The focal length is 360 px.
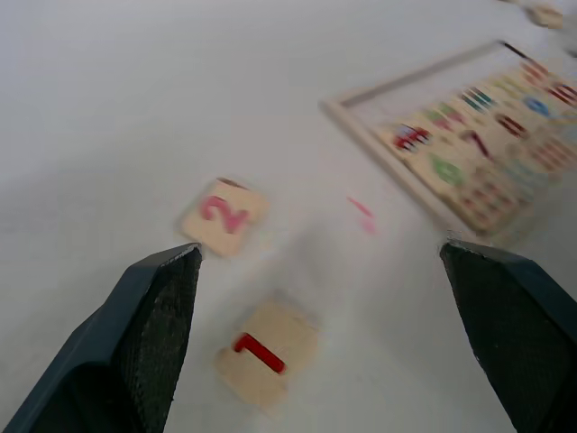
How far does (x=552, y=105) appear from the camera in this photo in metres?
0.25

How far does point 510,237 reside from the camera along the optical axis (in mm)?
184

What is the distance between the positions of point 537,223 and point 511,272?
15.0 centimetres

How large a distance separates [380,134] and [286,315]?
124mm

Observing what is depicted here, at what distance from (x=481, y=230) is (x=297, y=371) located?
0.12 meters

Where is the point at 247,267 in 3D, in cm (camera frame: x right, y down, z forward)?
(-1.9, 2.3, 15.8)

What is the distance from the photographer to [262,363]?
0.14 meters

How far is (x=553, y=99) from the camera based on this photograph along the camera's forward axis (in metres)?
0.26

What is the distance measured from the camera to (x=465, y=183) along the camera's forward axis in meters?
0.20

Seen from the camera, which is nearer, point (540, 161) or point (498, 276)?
point (498, 276)

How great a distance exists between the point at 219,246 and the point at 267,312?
36mm

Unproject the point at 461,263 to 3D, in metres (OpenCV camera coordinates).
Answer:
(0.045, 0.012, 0.092)

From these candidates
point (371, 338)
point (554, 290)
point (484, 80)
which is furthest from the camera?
point (484, 80)

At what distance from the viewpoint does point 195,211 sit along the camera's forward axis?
0.17m

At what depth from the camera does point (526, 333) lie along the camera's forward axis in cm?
6.7

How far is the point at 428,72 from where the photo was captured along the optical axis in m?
0.26

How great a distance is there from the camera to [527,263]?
0.246 feet

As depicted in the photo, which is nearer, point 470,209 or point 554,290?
point 554,290

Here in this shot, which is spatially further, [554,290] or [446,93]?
[446,93]

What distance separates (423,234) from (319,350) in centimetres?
8.2

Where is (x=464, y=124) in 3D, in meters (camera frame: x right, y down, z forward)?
(0.113, -0.059, 0.228)

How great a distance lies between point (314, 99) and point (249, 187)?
0.273ft

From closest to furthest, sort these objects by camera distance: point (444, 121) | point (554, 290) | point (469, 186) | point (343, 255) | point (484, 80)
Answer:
point (554, 290) < point (343, 255) < point (469, 186) < point (444, 121) < point (484, 80)
